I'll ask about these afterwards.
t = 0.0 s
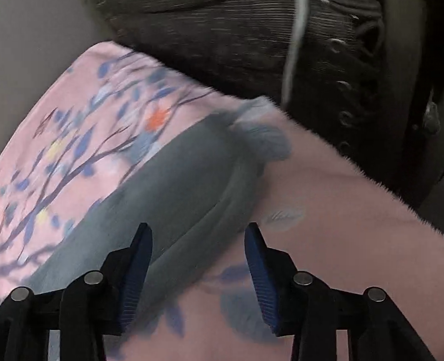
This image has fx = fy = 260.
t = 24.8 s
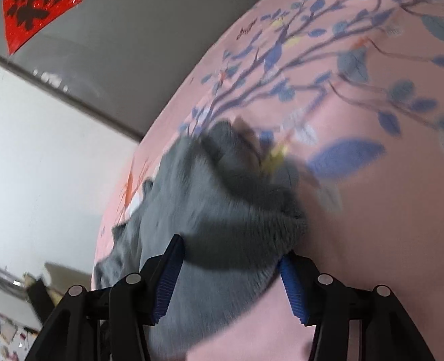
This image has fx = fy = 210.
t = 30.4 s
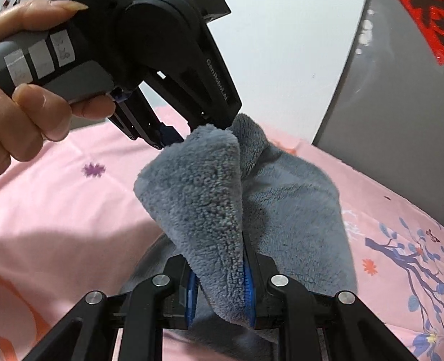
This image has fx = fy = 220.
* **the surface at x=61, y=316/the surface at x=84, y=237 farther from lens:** the surface at x=84, y=237
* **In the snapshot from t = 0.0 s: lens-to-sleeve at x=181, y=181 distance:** 174 millimeters
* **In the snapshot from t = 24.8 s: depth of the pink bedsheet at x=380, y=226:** 80 millimeters
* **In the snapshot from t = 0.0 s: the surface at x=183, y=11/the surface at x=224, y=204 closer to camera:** the surface at x=224, y=204
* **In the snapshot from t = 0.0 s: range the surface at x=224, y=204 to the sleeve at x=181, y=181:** 33 millimeters
